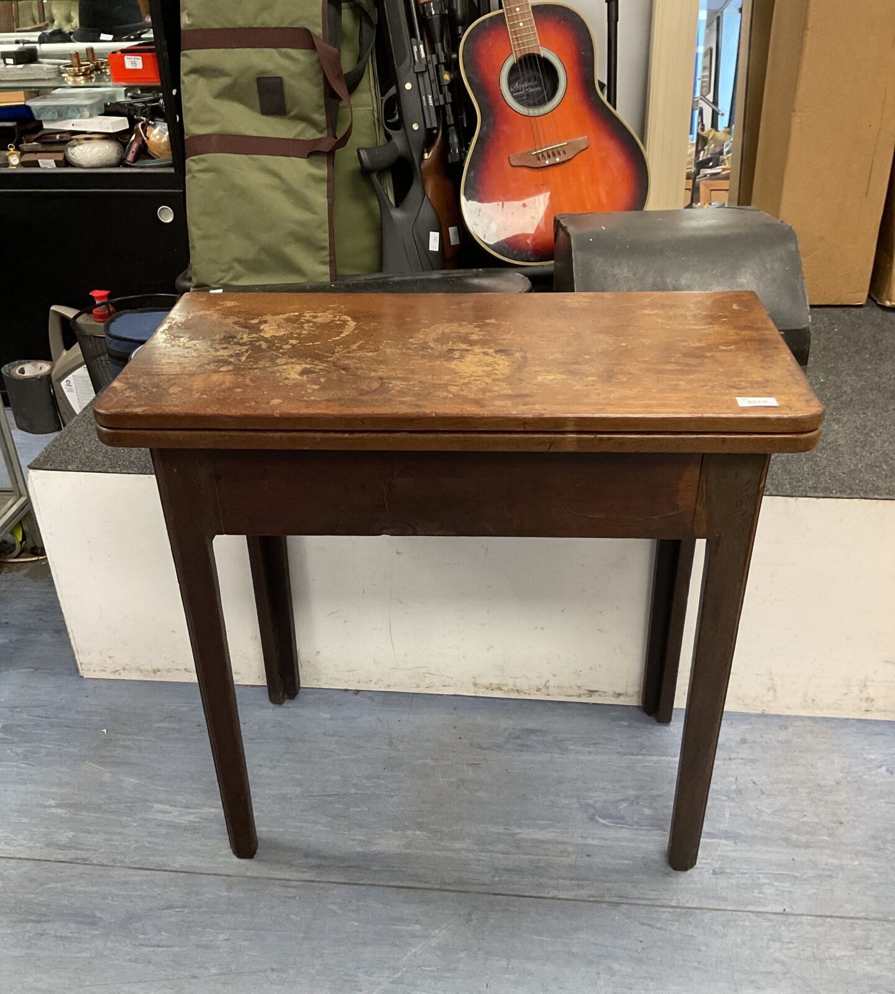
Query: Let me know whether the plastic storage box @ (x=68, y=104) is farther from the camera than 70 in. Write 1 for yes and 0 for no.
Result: 1
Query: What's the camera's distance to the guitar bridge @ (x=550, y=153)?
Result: 287.3 cm.
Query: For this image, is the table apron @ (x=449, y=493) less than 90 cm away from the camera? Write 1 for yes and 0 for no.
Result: 0
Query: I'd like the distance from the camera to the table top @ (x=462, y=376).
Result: Around 177.5 cm.
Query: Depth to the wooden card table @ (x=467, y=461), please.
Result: About 175.1 cm.
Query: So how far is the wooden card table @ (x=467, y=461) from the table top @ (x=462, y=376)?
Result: About 10.9 cm apart.
